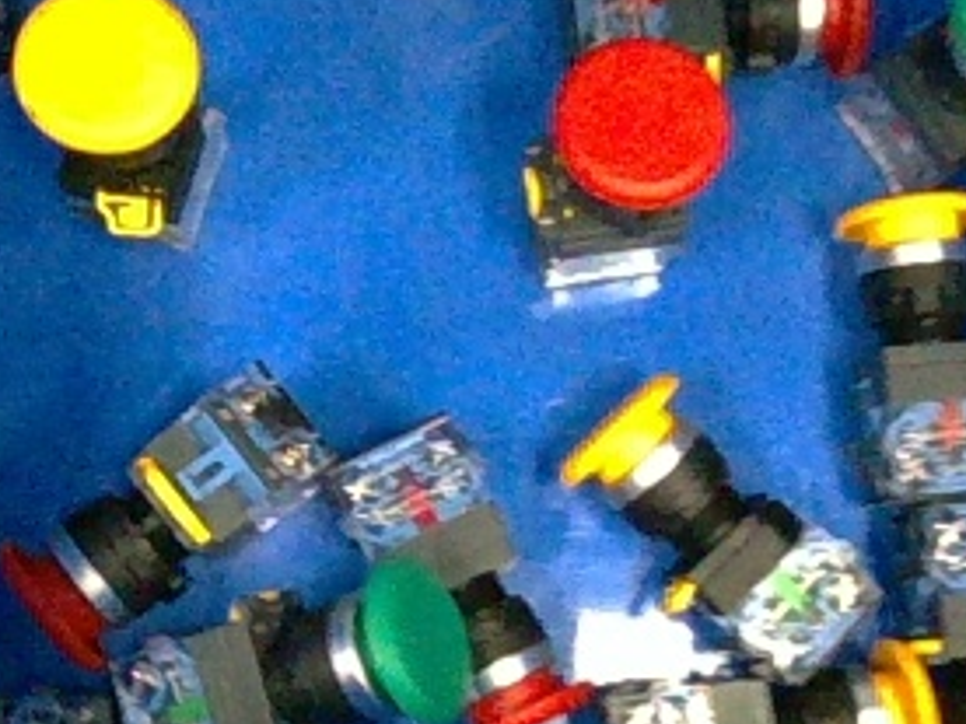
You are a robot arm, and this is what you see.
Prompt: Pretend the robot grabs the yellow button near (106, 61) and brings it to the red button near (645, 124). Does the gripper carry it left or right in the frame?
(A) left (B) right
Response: B

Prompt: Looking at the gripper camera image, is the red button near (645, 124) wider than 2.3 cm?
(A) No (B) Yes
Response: B

